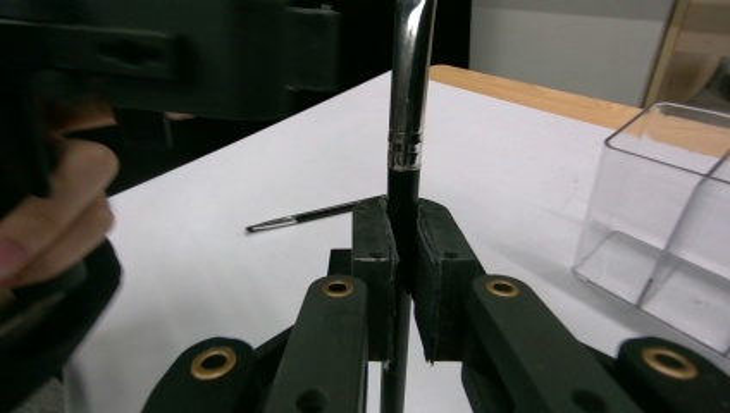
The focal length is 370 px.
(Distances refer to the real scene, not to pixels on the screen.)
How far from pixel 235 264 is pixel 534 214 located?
0.25 m

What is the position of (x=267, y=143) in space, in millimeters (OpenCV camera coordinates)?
(-121, -80, 471)

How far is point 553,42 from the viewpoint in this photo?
135.9cm

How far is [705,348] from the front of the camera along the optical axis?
0.20 meters

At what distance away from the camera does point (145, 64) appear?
0.239 feet

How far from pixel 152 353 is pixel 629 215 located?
30.9 cm

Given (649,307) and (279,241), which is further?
(279,241)

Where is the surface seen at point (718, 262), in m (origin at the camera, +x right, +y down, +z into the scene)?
(0.166, 0.026, 0.174)

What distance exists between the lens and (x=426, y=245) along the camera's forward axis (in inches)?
2.98

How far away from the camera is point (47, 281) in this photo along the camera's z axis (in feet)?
0.43

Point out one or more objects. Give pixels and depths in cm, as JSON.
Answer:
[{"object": "brush", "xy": [405, 129], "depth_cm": 7.3}]

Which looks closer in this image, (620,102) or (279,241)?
(279,241)

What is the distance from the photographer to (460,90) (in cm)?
49.9

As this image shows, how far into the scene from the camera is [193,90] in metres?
0.07

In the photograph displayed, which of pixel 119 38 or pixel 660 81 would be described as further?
pixel 660 81

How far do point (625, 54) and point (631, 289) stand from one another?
1328mm

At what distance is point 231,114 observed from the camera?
75 millimetres

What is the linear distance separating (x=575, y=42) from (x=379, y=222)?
5.061 ft
